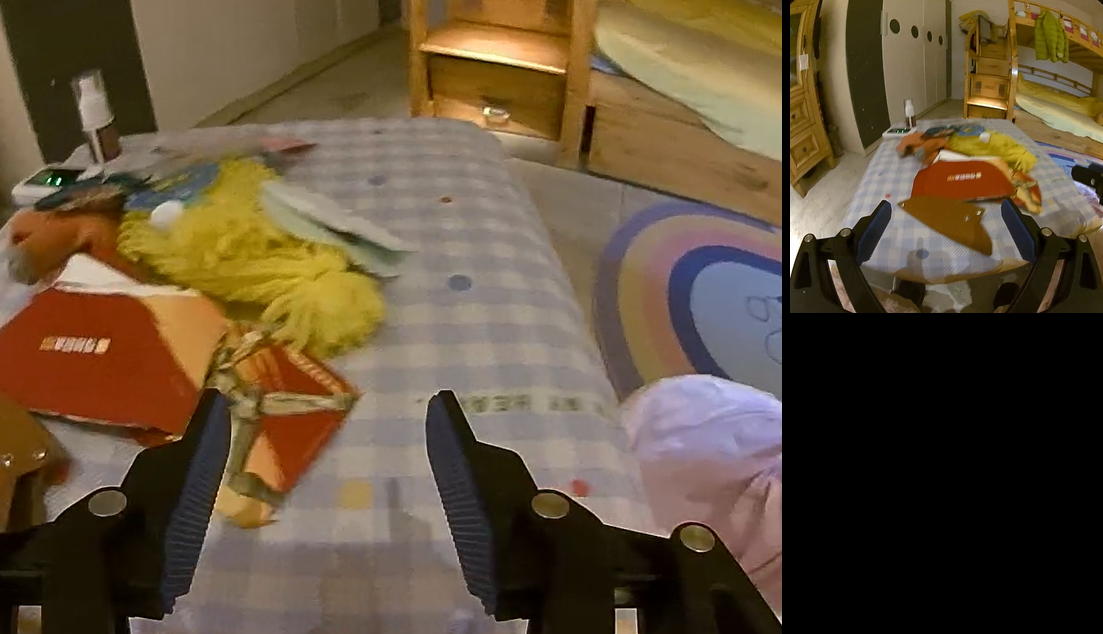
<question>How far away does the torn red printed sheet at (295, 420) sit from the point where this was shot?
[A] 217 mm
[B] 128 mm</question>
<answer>[A]</answer>
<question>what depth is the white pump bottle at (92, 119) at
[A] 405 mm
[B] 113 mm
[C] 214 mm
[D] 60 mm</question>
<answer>[A]</answer>
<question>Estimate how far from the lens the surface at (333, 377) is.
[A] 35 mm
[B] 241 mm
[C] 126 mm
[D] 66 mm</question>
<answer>[B]</answer>
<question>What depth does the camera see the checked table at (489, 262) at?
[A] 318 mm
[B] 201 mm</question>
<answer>[A]</answer>
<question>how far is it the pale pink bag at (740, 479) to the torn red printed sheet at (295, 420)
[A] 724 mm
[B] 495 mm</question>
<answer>[B]</answer>
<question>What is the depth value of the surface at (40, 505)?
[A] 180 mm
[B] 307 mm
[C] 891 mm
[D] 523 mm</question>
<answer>[A]</answer>
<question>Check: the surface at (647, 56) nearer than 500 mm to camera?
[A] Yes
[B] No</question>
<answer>[B]</answer>
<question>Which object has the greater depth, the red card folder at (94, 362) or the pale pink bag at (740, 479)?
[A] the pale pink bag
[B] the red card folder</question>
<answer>[A]</answer>
